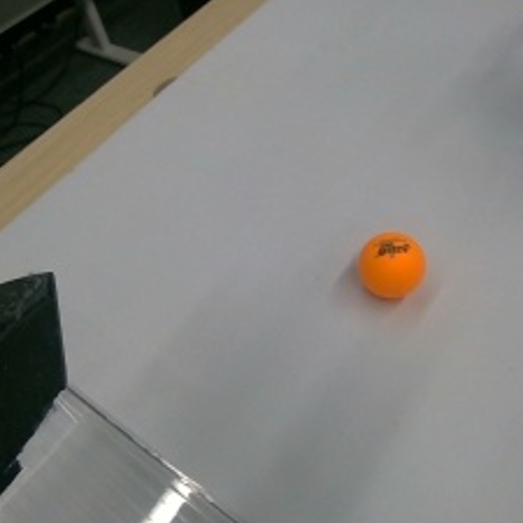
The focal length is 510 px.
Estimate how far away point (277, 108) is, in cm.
45.3
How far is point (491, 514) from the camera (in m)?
0.244
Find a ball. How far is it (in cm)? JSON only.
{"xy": [391, 266], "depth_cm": 29.3}
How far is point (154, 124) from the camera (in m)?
0.461
